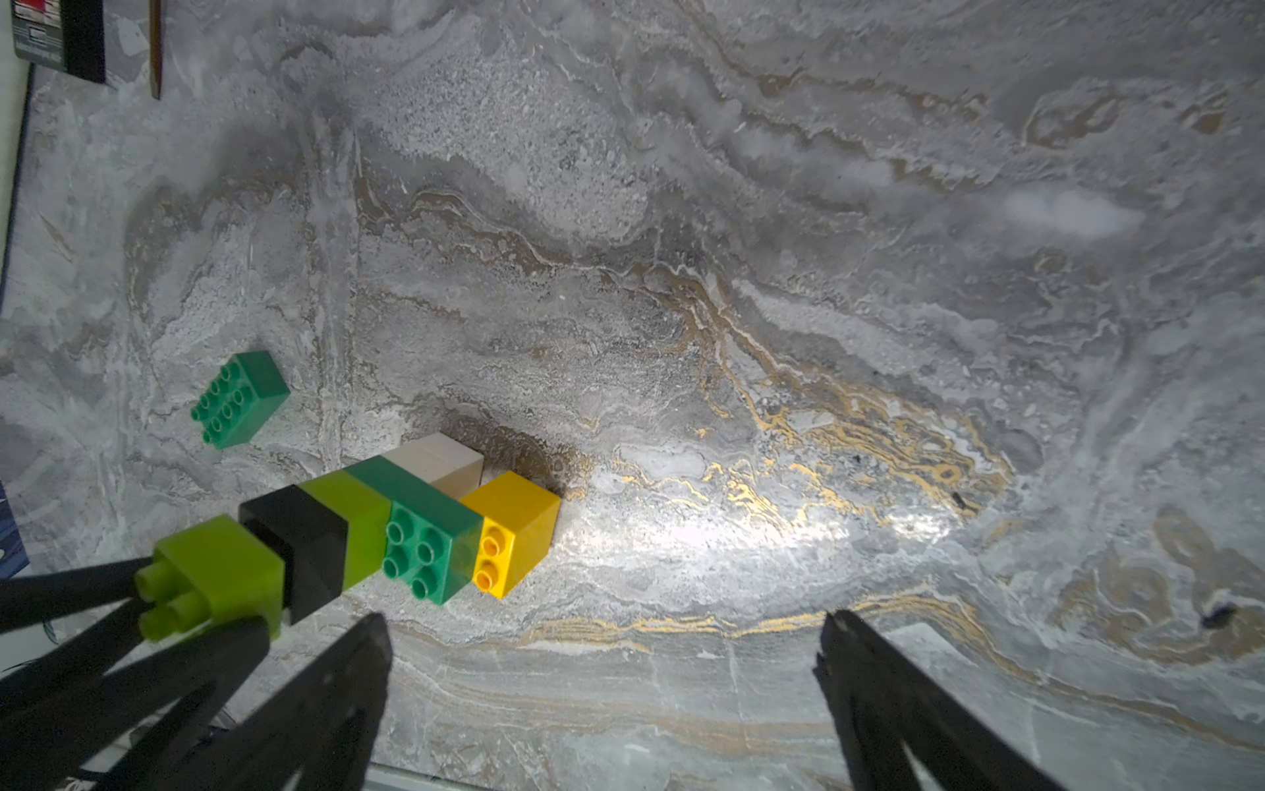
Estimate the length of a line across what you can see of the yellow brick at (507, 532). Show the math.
True span ≈ 4.4 cm
Opposite edges: (469, 494), (537, 562)
Span in pixels = √((537 − 469)² + (562 − 494)²) = 96 px
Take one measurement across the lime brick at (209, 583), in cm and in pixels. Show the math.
True span ≈ 3.2 cm
Opposite edges: (208, 520), (211, 624)
Span in pixels = √((211 − 208)² + (624 − 520)²) = 104 px
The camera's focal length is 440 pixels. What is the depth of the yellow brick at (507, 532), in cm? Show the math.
Distance from the camera = focal length × true span ÷ span in pixels = 440 × 4.4 ÷ 96 = 20.2 cm
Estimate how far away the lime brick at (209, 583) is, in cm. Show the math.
Distance from the camera = focal length × true span ÷ span in pixels = 440 × 3.2 ÷ 104 = 13.5 cm
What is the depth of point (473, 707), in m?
0.27
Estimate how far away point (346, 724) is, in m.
0.08
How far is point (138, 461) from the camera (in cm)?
36.4
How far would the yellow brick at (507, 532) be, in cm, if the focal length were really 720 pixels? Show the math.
Distance from the camera = focal length × true span ÷ span in pixels = 720 × 4.4 ÷ 96 = 33.0 cm
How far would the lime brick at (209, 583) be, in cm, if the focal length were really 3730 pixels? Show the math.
Distance from the camera = focal length × true span ÷ span in pixels = 3730 × 3.2 ÷ 104 = 114.8 cm
